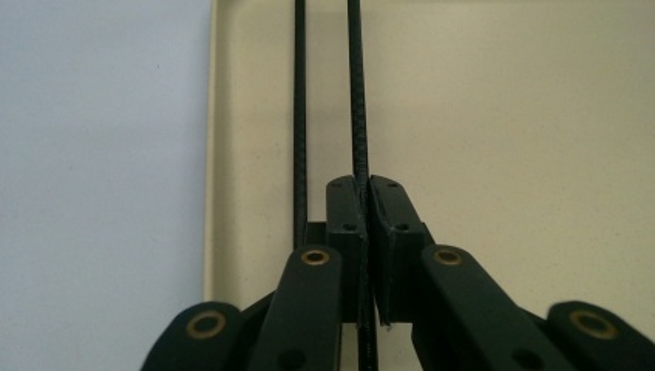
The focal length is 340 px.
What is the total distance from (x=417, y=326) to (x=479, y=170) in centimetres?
9.2

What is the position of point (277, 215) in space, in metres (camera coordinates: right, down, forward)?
(-0.019, 0.011, 0.125)

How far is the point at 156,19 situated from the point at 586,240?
23.0cm

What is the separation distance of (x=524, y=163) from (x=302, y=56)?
116 millimetres

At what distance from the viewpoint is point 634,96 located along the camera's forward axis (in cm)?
17.9

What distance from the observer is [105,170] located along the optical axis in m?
0.129

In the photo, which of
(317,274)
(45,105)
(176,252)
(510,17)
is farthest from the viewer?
(510,17)

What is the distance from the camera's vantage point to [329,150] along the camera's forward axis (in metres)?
0.142

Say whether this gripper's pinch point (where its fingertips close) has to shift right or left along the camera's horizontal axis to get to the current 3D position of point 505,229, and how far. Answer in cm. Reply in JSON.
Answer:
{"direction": "right", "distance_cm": 6.0}

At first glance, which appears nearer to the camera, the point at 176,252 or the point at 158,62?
the point at 176,252

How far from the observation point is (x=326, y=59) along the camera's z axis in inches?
6.76

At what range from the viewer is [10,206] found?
0.119 m

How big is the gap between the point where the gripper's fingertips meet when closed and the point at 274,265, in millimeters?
34

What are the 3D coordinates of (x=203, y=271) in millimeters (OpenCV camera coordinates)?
(-42, 29, 112)

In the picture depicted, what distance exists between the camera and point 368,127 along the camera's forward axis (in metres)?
0.151

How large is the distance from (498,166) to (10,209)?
0.624ft

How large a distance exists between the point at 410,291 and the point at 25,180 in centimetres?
14.3

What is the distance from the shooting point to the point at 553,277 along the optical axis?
123 millimetres

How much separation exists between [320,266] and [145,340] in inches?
2.78

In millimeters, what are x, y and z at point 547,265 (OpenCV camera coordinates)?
(83, 30, 125)

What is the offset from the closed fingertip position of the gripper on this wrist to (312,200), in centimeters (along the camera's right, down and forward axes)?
(-1.5, -0.2, 1.2)

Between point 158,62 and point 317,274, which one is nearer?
point 317,274

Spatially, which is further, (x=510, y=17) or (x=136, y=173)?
(x=510, y=17)

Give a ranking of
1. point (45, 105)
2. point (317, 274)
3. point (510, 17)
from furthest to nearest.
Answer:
point (510, 17) → point (45, 105) → point (317, 274)

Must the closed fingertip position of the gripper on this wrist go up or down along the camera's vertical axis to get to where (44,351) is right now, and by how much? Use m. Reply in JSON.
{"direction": "down", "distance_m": 0.041}

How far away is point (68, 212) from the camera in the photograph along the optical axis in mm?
119

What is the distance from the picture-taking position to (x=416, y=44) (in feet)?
0.608
